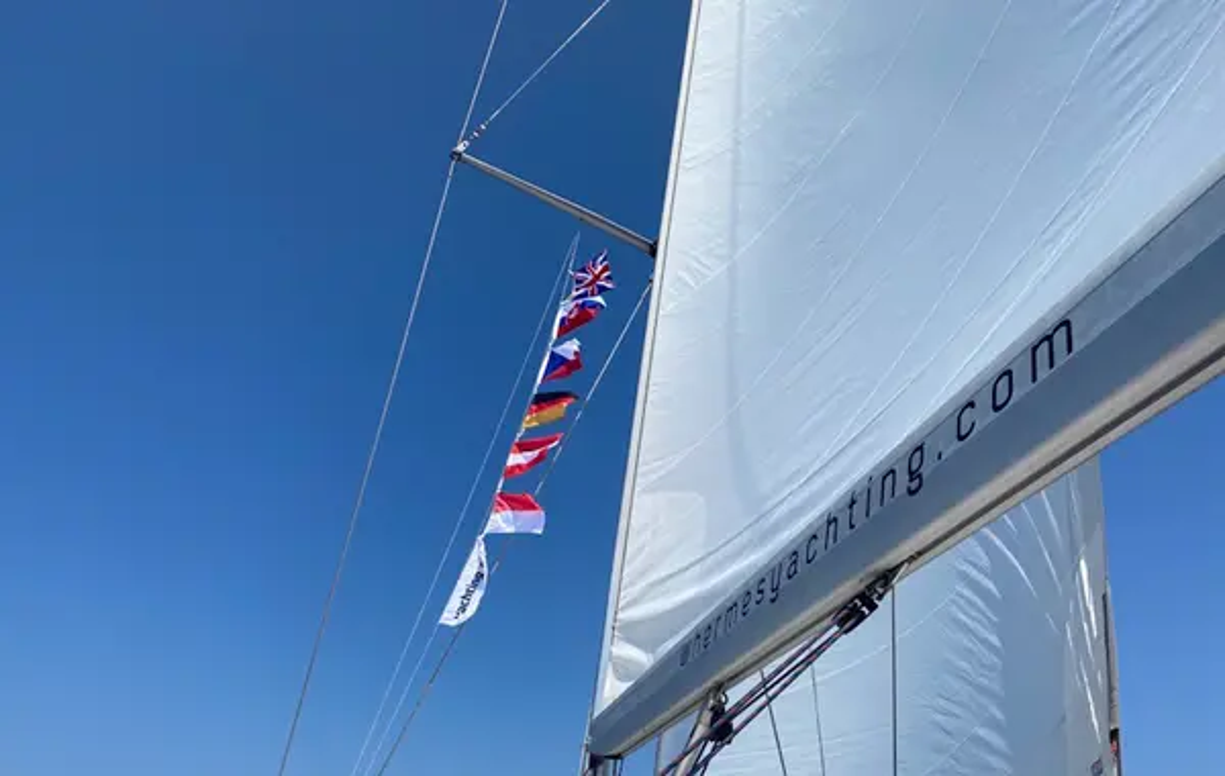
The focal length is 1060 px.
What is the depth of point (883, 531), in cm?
195.7
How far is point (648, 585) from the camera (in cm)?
271.1
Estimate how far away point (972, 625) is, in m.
3.338
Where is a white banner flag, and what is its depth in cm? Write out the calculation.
Position in the image: (468, 589)
Endpoints: (452, 625), (482, 536)
Apparent span = √((482 − 452)² + (625 − 536)²) = 94 px
Physical span ≈ 42.0 cm
Distance = focal length × physical span ÷ apparent span = 1060 × 42.0 ÷ 94 = 473.6 cm
